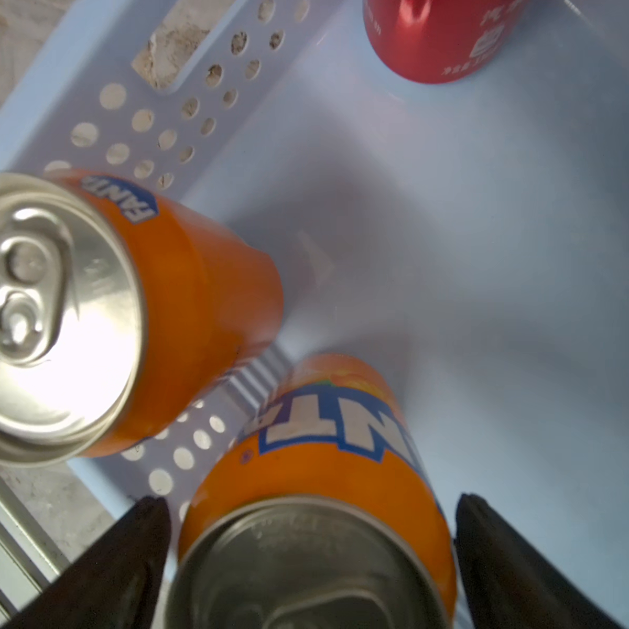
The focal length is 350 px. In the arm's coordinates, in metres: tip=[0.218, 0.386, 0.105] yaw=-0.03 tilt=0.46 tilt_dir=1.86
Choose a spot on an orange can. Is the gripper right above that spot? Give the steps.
Orange can: at (323, 462)
Spot straight below the gripper: (339, 415)
Gap right in the image ≈ 0.004 m
Gap up in the image ≈ 0.023 m (measured in the arm's xy plane; from this camera angle, the point appears below the landing spot)
Image right, in the arm's axes = (cos(yaw), sin(yaw)) = (cos(-0.03), sin(-0.03)) = (1.000, -0.030)
Image up, in the arm's axes = (-sin(yaw), cos(yaw)) = (0.030, 1.000)
Move = gap right × image right + gap up × image up = 0.004 × (1.000, -0.030) + 0.023 × (0.030, 1.000) = (0.005, 0.023) m
Goal = tip + move = (0.218, 0.386) + (0.005, 0.023) = (0.223, 0.409) m
Length of the move = √(0.005² + 0.023²) = 0.024 m
Lined up (within 0.02 m)? 0.024 ≥ 0.02, so no
